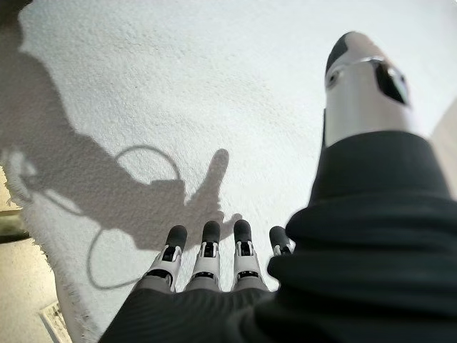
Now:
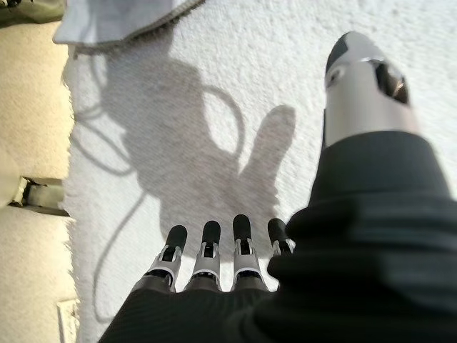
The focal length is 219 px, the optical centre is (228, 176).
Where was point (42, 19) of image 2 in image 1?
out of view
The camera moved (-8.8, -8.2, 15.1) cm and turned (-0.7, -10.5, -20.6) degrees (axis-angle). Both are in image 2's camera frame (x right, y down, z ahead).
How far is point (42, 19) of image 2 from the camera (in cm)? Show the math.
Same point in image 1: out of view, so can't triangulate
Estimated depth ≈ 42.1 cm
